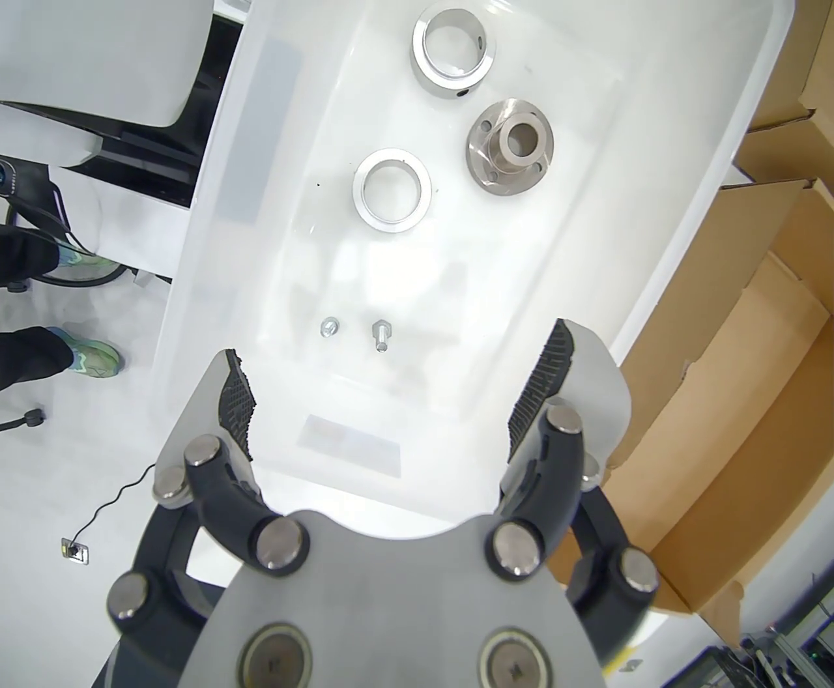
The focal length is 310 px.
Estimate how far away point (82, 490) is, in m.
1.057
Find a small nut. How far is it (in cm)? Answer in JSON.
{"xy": [329, 324], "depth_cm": 22.4}
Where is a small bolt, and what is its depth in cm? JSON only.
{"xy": [380, 335], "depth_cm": 22.1}
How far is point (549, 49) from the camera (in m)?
0.182
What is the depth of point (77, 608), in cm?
123.9
